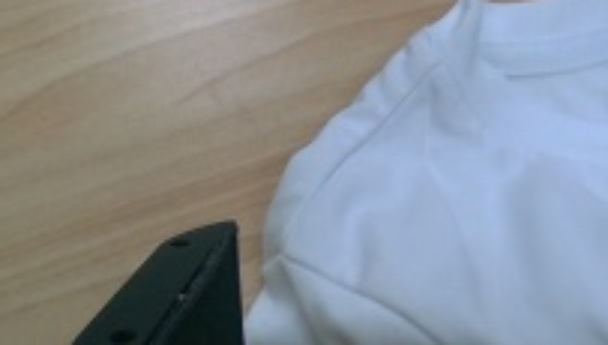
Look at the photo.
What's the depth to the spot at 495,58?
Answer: Roughly 7.0 inches.
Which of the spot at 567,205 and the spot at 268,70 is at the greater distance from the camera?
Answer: I think the spot at 268,70.
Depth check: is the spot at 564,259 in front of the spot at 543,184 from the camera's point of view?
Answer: yep
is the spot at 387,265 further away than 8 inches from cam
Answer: nope
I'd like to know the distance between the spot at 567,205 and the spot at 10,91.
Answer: I'd say 5.4 inches.
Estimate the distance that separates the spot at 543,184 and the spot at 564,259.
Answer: Close to 1.1 inches.
